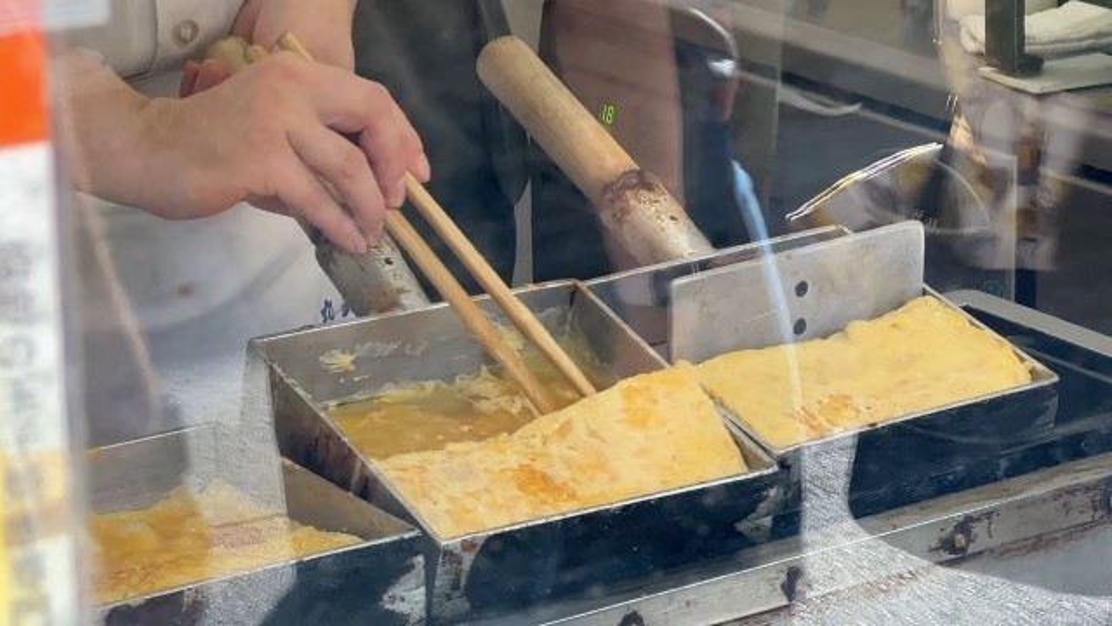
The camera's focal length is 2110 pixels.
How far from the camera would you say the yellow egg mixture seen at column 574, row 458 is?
approximately 1.132m

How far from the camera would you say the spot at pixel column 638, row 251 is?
approximately 1.274m

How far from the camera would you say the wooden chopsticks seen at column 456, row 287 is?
approximately 1.193m

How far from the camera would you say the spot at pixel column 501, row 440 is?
approximately 1.155m

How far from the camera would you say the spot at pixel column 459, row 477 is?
approximately 1.109m

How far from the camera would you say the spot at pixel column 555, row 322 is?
approximately 1.235m

